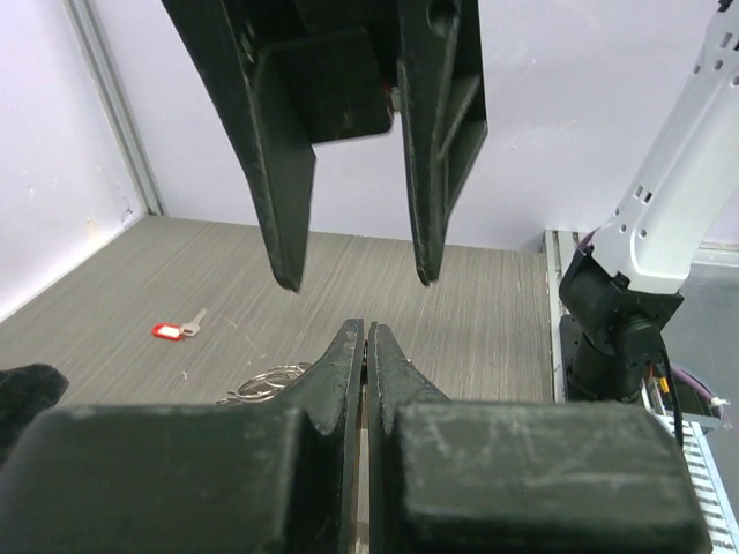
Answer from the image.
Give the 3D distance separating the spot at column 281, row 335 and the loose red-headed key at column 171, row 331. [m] Looks like 0.141 m.
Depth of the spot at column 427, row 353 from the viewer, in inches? Estimated at 20.4 in.
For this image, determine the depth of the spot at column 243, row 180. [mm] Maybe 808 mm.
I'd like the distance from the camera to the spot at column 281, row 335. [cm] Estimated at 55.7 cm.
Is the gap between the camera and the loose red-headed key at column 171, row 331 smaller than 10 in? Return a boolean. false
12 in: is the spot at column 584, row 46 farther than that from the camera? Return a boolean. true
